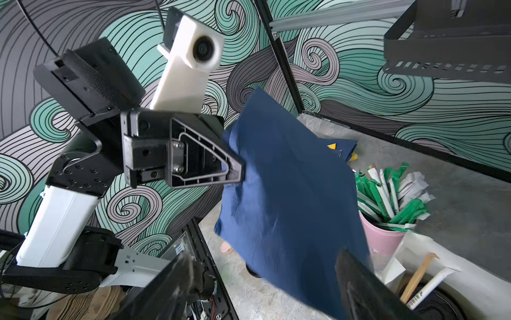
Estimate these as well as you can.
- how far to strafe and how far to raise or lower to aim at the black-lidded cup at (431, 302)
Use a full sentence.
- In the wrist camera view, aligning the jaws with the black-lidded cup at (431, 302) takes a move of 0.269 m right and 0.232 m down.
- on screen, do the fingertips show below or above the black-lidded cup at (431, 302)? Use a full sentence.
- The fingertips appear above the black-lidded cup at (431, 302) in the camera image.
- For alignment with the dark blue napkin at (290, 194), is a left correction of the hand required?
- No.
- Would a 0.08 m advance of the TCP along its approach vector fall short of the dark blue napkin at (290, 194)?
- No.
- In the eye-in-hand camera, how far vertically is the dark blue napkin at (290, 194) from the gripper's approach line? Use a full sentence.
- In the gripper's own frame, the dark blue napkin at (290, 194)'s up/down displacement from the approach line is 0.004 m up.
